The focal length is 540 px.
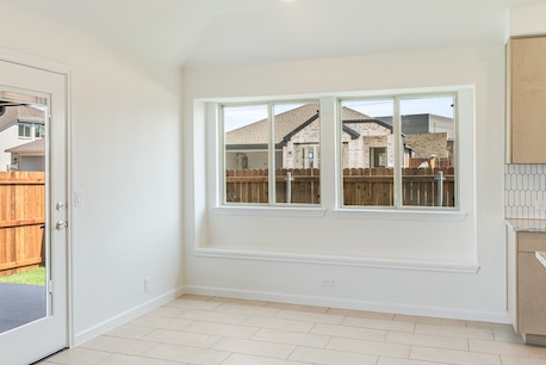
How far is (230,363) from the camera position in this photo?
12.4 ft

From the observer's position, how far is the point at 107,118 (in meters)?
4.43

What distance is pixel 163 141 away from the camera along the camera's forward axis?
17.4ft

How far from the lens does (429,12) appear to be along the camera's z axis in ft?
14.3

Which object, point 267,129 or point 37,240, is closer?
point 37,240

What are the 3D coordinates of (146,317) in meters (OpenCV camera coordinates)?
(-1.13, 1.20, 4.83)

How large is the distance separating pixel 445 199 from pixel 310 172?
1.34 m

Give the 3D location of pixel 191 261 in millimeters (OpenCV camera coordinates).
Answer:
(-857, 828, 5704)

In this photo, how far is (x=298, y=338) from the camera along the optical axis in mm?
4335

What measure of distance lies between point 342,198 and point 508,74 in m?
1.96

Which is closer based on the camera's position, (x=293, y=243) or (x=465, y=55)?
(x=465, y=55)

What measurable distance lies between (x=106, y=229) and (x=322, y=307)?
7.07 ft

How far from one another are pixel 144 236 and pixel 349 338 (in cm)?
203

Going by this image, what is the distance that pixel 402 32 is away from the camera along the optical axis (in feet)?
15.3

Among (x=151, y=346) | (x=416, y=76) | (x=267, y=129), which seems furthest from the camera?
(x=267, y=129)

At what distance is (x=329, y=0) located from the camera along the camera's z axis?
4.24 metres

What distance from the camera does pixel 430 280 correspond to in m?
4.93

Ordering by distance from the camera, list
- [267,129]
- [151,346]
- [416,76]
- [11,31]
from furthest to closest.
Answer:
[267,129] → [416,76] → [151,346] → [11,31]

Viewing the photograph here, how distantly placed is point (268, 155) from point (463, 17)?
240 centimetres

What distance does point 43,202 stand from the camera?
3.80 m

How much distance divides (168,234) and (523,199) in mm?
3269

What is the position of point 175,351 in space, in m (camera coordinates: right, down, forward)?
(-0.71, 1.23, 4.02)
